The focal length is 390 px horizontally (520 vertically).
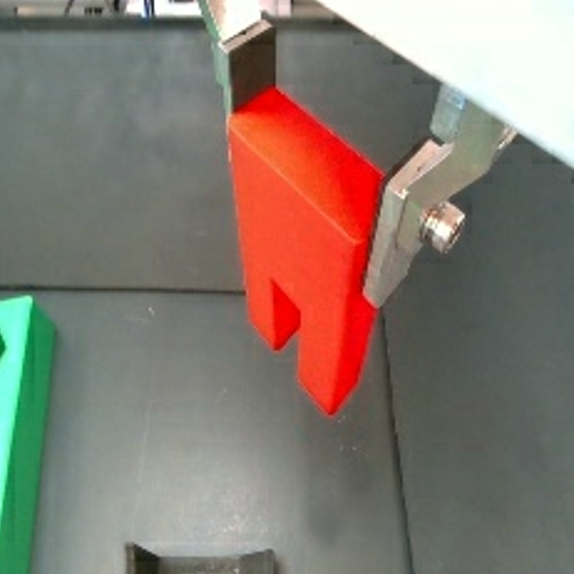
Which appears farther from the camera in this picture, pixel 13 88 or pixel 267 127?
pixel 13 88

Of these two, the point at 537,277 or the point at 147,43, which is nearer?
the point at 537,277

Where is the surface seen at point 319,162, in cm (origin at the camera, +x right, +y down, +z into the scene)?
(1.2, -3.4, 14.1)

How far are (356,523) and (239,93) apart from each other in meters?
0.309

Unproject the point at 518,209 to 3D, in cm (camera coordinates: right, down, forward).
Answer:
(20.9, -5.2, 34.9)

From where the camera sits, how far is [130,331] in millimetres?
434

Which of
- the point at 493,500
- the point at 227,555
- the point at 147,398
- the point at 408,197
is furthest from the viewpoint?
the point at 147,398

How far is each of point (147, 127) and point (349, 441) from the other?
321mm

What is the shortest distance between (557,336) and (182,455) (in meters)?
0.335

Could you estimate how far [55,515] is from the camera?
35.6cm

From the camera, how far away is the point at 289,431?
388 mm

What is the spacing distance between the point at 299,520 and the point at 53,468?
0.787 ft

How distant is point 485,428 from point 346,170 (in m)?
0.259

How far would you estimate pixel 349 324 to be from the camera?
15.3 centimetres

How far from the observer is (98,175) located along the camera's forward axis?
42.4 cm

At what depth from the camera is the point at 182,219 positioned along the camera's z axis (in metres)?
0.432

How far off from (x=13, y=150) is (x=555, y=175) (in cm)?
53.7

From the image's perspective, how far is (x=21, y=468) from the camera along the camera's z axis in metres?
0.344

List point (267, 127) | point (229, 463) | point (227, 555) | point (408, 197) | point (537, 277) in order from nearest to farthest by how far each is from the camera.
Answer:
point (408, 197)
point (267, 127)
point (537, 277)
point (227, 555)
point (229, 463)

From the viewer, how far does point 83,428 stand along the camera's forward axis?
389 mm

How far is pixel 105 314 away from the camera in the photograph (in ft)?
1.454

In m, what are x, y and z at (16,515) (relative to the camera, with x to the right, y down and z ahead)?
(-0.232, 0.147, 0.330)

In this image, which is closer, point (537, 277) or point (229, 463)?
point (537, 277)
